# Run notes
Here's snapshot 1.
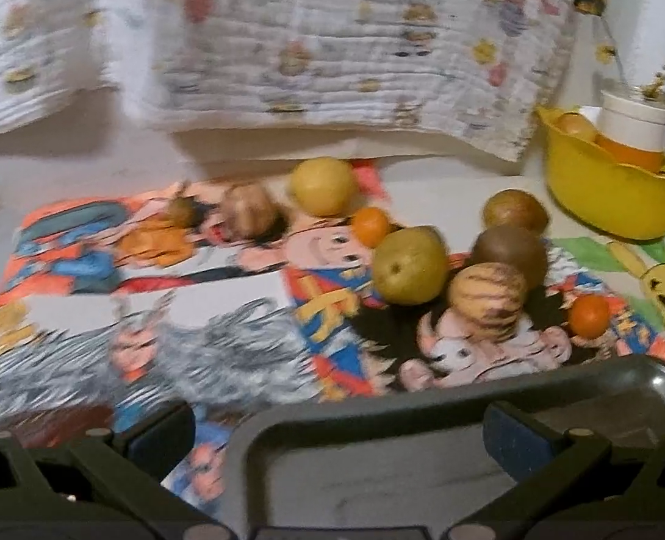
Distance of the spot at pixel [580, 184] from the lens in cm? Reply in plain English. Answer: It's roughly 41.4 cm from the lens.
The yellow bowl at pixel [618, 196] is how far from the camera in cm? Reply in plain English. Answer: Looks like 38.3 cm.
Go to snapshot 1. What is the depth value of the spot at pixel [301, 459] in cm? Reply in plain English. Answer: Roughly 21.4 cm.
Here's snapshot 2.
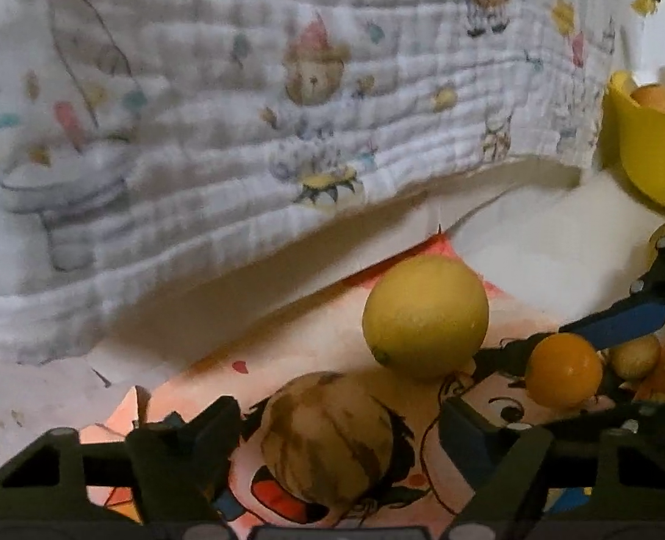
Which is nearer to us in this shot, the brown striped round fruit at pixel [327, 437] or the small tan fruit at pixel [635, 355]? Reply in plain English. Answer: The closer one is the brown striped round fruit.
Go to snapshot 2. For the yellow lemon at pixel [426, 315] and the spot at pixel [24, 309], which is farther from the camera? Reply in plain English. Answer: It would be the yellow lemon at pixel [426, 315].
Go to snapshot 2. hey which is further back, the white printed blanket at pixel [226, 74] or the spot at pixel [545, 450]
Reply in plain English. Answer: The white printed blanket at pixel [226, 74], I'd say.
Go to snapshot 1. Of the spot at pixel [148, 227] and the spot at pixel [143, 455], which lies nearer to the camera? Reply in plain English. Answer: The closer one is the spot at pixel [143, 455].
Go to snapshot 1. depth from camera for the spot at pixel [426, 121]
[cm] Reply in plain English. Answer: It's 43.8 cm away.
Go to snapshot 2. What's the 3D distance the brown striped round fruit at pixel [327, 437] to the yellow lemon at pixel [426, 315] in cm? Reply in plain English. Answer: Around 7.0 cm.
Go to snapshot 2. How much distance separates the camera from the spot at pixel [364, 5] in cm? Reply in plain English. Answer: The depth is 16.1 cm.
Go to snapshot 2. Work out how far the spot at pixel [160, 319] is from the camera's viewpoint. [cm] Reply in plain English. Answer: 16.1 cm or so.
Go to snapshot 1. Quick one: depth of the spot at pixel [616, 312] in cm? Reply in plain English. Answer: It's 31.4 cm away.
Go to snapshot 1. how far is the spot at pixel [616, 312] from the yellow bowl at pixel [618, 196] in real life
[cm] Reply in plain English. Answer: roughly 14.0 cm
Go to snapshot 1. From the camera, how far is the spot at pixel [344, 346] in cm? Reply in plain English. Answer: The spot at pixel [344, 346] sits about 28.4 cm away.
